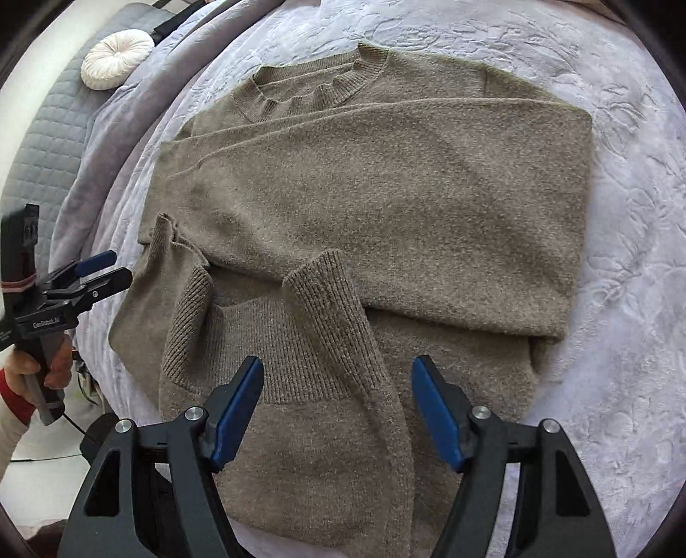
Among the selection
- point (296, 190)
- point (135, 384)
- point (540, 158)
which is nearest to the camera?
point (540, 158)

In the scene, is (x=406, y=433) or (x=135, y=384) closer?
(x=406, y=433)

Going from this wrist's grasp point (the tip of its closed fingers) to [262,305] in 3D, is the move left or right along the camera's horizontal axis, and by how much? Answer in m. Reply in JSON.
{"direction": "left", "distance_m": 0.051}

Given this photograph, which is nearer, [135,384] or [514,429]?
[514,429]

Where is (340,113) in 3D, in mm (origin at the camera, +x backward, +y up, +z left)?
(-165, 135, -3)

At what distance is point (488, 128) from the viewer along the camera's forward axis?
120 mm

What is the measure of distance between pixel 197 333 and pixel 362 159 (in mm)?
166

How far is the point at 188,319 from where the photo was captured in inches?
6.49

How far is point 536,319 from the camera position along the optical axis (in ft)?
0.32

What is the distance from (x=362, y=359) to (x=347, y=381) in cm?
1.6

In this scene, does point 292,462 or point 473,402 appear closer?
point 473,402

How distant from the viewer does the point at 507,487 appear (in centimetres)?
9.1

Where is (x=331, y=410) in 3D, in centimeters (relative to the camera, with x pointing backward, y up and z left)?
(-13.4, -6.4, 0.3)

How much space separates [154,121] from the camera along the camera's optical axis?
14.27 inches

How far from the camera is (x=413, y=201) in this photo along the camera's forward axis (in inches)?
5.44

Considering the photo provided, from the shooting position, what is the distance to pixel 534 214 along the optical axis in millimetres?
106

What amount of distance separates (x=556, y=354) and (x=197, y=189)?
1.069ft

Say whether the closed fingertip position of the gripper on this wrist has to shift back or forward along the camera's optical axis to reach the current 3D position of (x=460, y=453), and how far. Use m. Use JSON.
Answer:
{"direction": "back", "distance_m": 0.069}

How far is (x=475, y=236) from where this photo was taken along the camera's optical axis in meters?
0.12

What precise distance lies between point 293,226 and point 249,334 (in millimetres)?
78

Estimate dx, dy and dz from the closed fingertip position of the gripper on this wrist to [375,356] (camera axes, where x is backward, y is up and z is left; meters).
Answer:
(0.006, 0.006, -0.017)

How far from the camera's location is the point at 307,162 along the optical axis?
17.8 cm

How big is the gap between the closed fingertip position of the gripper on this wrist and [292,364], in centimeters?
3.3

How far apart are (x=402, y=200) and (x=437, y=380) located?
0.327ft

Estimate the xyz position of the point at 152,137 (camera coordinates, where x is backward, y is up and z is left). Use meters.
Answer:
(-0.346, 0.299, 0.356)

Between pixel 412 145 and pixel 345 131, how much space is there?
5.3 cm

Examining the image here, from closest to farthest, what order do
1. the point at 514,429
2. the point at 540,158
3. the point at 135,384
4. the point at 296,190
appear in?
the point at 514,429
the point at 540,158
the point at 296,190
the point at 135,384
